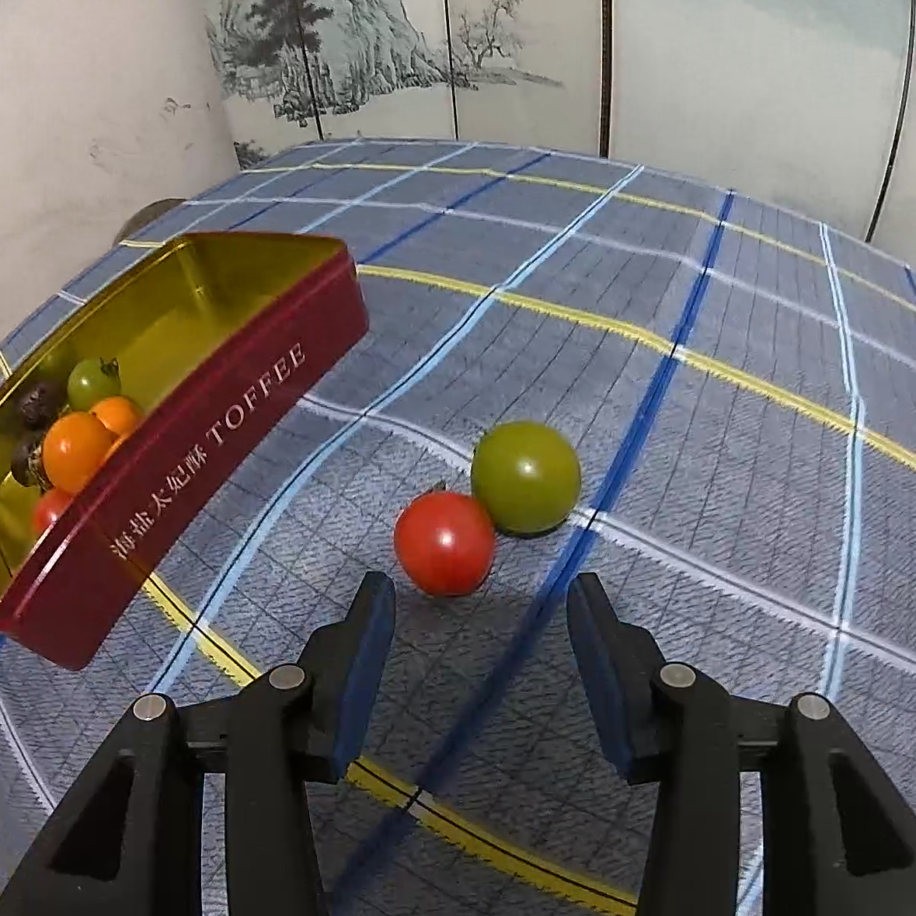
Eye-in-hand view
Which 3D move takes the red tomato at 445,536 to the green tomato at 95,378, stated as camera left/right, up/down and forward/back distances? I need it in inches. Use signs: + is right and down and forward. (-8.1, -2.7, 2.6)
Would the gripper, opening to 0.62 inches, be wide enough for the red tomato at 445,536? no
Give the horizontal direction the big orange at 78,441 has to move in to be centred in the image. right
